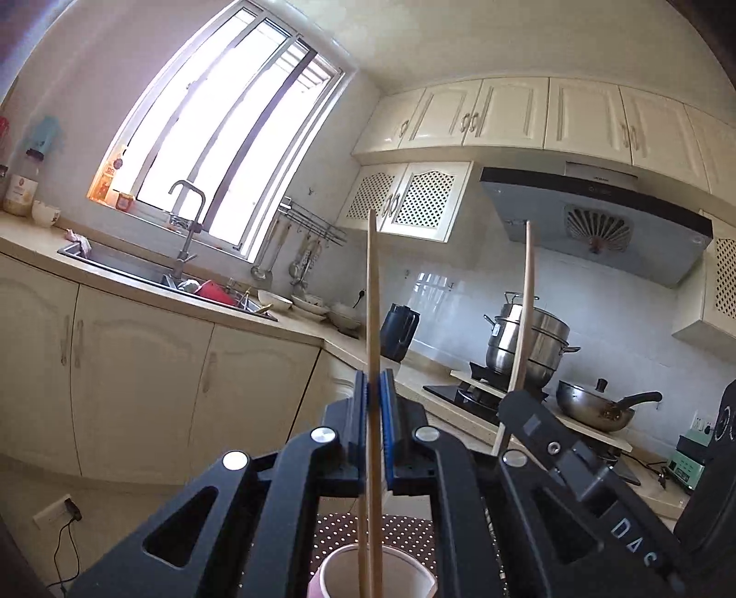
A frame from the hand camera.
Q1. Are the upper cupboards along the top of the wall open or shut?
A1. The upper cupboards are shut.

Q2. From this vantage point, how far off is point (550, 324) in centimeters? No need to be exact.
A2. 81 cm

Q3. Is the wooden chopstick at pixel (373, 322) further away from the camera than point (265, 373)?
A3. nope

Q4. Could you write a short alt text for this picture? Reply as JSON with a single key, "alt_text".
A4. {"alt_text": "A black gripper holding a thin wooden stick above a pale cup in a kitchen with cream cabinets, a sink under a window and pots on the stove."}

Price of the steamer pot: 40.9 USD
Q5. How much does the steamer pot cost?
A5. 40.9 USD

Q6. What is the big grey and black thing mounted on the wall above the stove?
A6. A range hood

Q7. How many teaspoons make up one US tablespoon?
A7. 3 teaspoons

